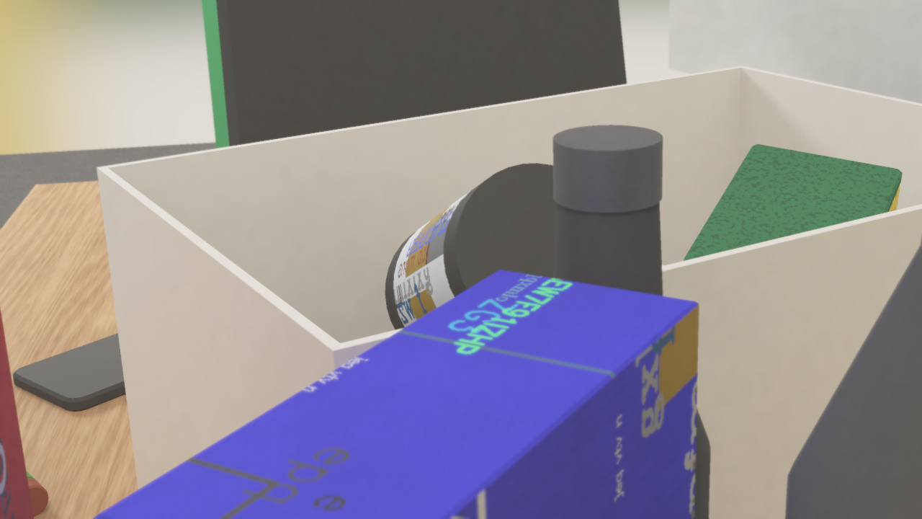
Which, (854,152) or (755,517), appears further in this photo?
(854,152)

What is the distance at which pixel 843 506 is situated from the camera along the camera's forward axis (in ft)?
0.79

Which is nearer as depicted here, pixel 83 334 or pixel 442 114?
pixel 442 114

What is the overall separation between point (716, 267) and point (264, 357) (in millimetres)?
156

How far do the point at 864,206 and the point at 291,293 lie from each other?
0.911 feet

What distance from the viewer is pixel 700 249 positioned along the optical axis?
1.810 ft

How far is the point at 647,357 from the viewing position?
297mm

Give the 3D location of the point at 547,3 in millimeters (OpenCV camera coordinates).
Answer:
(77, -228, 1170)

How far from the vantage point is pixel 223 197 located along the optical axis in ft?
2.06

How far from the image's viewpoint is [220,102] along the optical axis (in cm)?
300.7

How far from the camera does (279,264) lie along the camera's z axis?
65.3 centimetres

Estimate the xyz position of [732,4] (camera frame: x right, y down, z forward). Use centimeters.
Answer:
(116.0, -108.9, 563.0)

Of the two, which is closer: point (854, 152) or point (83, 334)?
point (854, 152)

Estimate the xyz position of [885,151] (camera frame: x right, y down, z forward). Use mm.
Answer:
(220, -56, 682)

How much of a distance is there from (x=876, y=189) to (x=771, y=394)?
15.0cm

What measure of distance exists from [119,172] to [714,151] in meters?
0.35

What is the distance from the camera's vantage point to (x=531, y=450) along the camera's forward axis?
0.25 metres

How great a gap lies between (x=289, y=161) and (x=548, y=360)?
372 mm

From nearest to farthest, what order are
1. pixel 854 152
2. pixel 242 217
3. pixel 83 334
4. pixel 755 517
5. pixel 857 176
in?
1. pixel 755 517
2. pixel 857 176
3. pixel 242 217
4. pixel 854 152
5. pixel 83 334

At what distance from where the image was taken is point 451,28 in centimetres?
115.6

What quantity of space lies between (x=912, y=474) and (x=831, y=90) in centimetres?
50.7

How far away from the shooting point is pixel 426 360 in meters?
0.29

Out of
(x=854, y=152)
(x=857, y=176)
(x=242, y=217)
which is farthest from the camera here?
(x=854, y=152)
